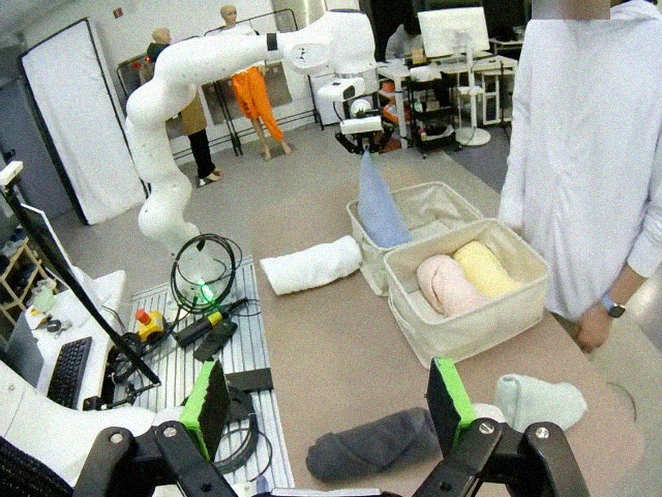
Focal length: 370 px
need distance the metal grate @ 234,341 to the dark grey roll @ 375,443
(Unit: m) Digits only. 0.608
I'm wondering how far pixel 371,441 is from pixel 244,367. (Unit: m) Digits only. 0.512
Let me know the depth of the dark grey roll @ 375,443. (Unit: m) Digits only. 0.522
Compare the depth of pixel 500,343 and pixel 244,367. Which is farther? pixel 244,367
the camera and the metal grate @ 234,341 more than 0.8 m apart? yes
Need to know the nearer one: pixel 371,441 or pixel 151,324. pixel 371,441
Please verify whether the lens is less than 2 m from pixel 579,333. yes
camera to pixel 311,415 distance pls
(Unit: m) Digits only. 0.651
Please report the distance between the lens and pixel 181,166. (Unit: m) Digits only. 4.116
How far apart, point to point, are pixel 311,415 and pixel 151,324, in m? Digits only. 0.641
